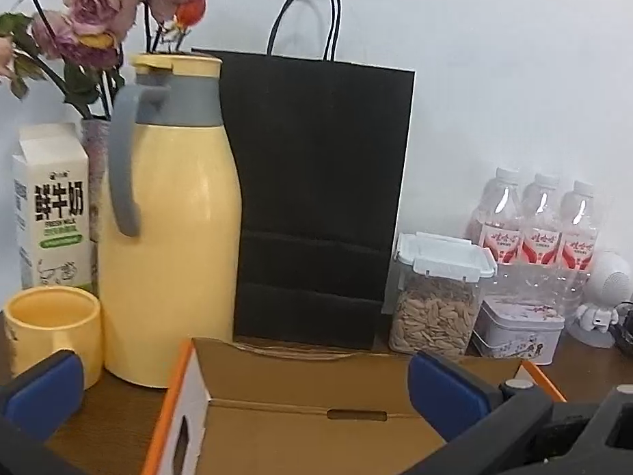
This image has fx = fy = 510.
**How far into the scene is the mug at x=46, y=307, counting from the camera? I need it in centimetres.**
roughly 49.8 cm

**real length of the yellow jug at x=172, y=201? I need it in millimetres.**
roughly 311 mm

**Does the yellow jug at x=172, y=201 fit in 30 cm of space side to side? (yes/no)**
yes

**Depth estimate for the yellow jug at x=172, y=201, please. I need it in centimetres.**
roughly 43.8 cm

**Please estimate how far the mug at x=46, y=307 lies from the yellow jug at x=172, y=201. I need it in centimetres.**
roughly 18.7 cm

